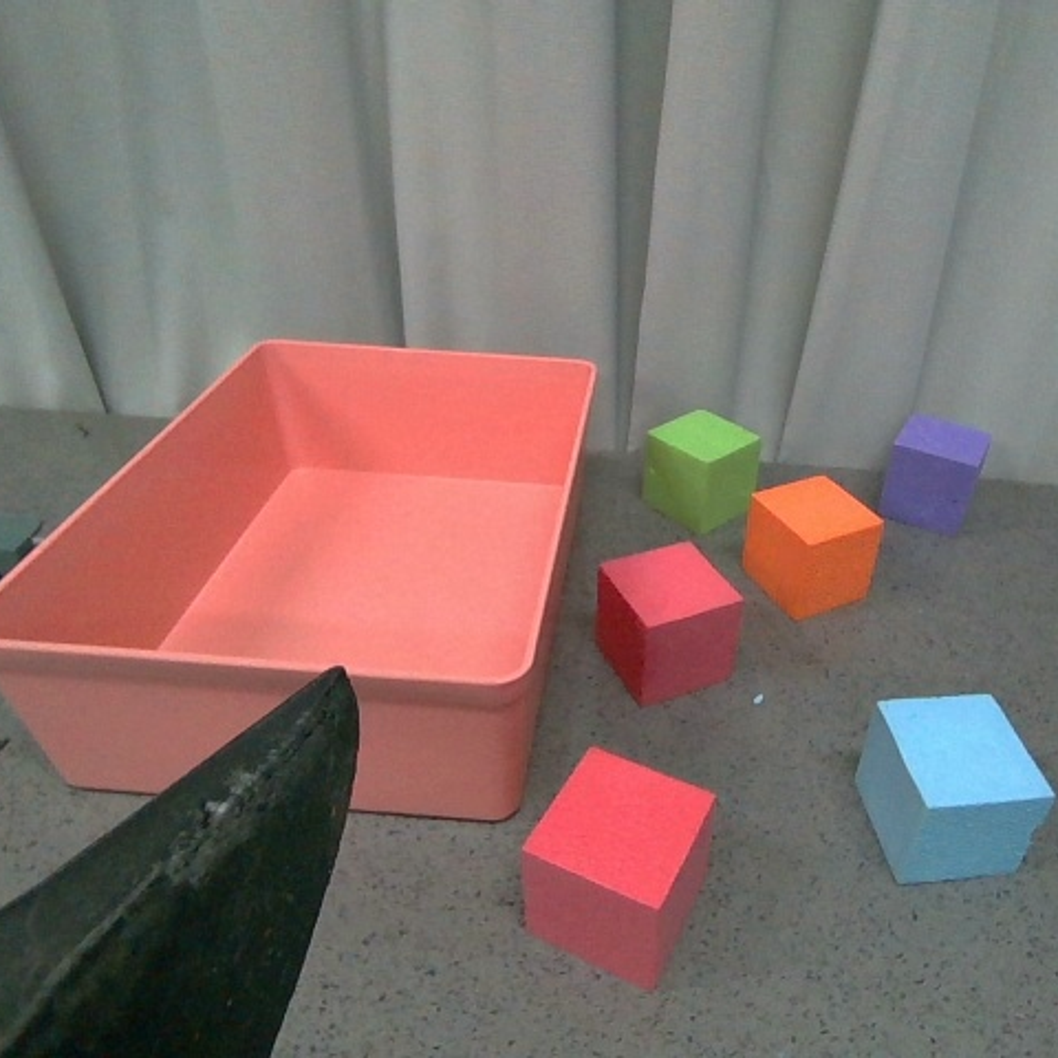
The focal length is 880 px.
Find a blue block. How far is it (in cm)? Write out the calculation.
Position in the image: (955, 794)
Endpoints: (862, 796), (1044, 776)
Size in the image = √((1044 − 862)² + (796 − 776)²) = 183 px
Actual size ≈ 8.4 cm
Distance from the camera = focal length × actual size / size in the image = 880 × 8.4 / 183 = 40.4 cm
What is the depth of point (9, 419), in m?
0.755
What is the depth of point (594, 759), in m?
0.381
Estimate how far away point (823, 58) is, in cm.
59.6
